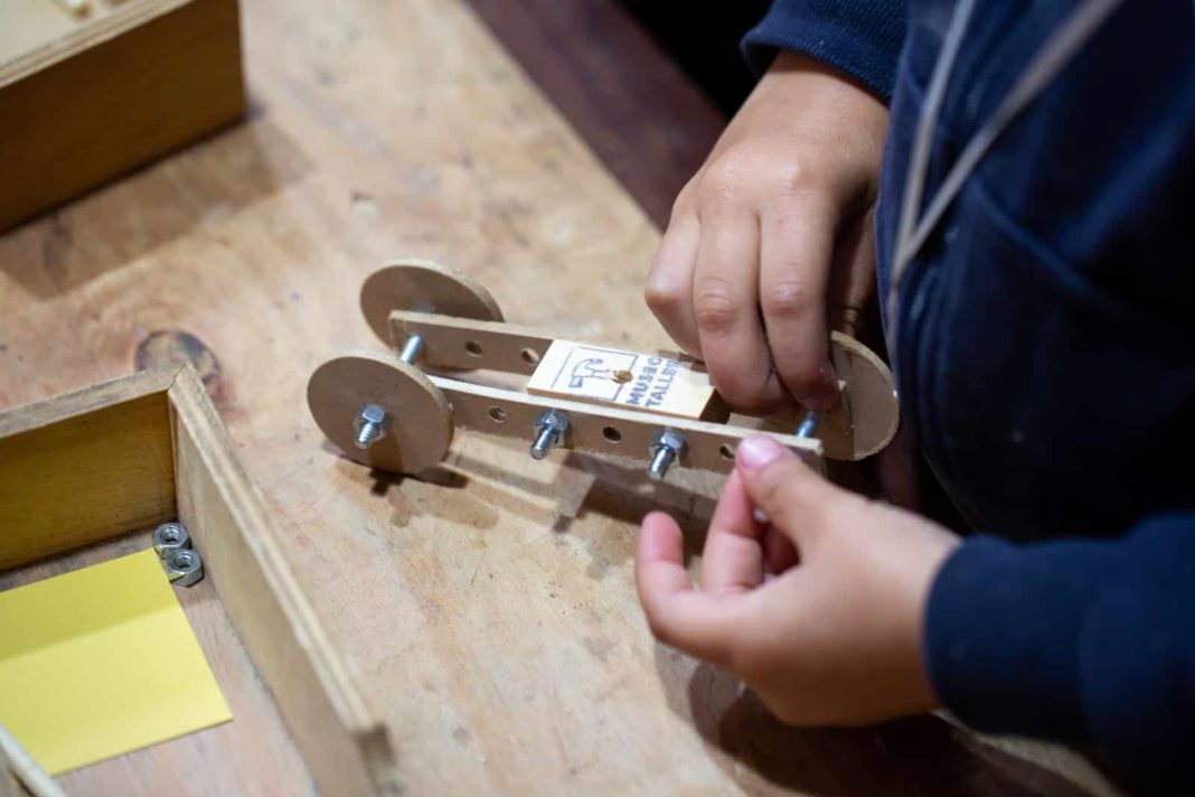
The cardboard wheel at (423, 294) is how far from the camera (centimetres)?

59.2 cm

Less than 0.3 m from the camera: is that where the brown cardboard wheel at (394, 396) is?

no

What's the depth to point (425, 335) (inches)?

23.0 in

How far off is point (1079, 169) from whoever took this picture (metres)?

0.449 m

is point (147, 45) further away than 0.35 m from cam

yes

